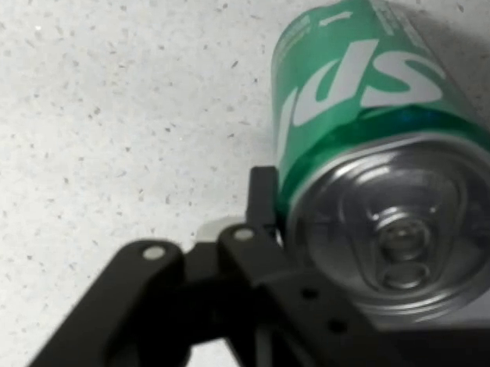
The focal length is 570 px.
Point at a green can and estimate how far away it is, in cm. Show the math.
Position in the image: (399, 201)
Endpoints: (283, 232), (466, 100)
Size in the image = √((466 - 283)² + (232 - 100)²) = 226 px
Real size ≈ 5.6 cm
Depth = focal length · real size / size in the image = 570 · 5.6 / 226 = 14.1 cm
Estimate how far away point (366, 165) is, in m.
0.129
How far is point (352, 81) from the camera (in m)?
0.149
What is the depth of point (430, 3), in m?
0.216
